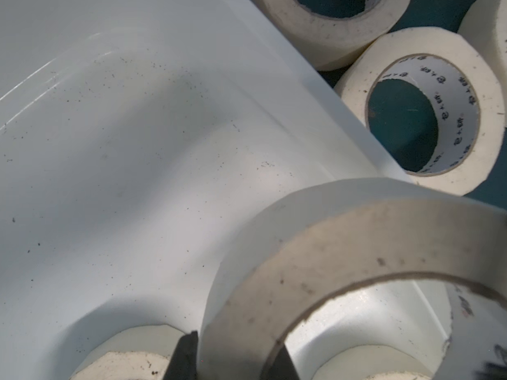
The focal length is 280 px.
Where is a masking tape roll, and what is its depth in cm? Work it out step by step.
Location: (428, 57)
Opposite edges: (377, 39), (491, 168)
Size in the image = √((491 − 377)² + (168 − 39)²) = 172 px
Actual size ≈ 11.5 cm
Distance from the camera = focal length × actual size ÷ size in the image = 280 × 11.5 ÷ 172 = 18.7 cm
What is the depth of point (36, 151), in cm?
20.7
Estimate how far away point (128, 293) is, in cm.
20.8
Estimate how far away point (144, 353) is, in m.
0.17
